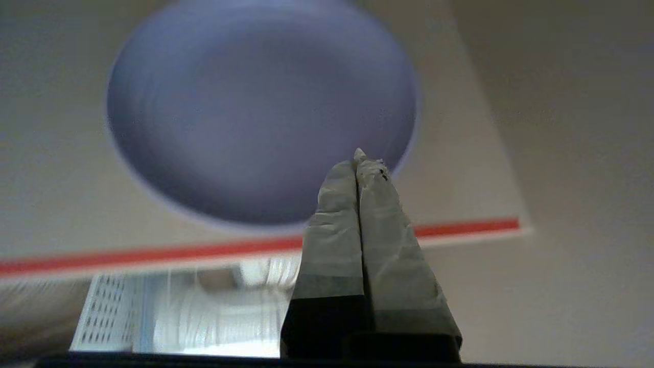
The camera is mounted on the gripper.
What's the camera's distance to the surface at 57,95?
About 234 millimeters.
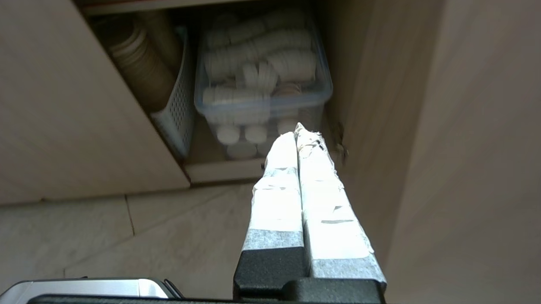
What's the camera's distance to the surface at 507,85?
About 204 millimeters.
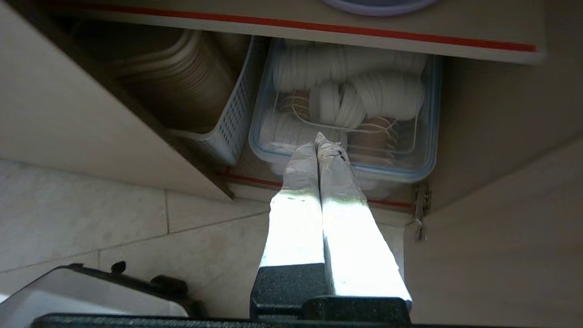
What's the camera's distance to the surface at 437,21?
About 301 millimeters.
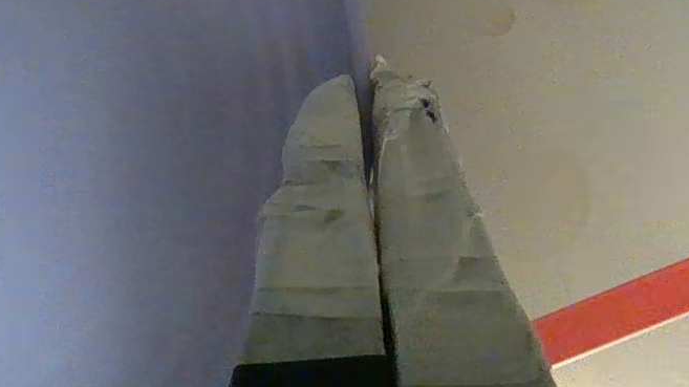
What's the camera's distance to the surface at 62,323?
About 144 millimeters.
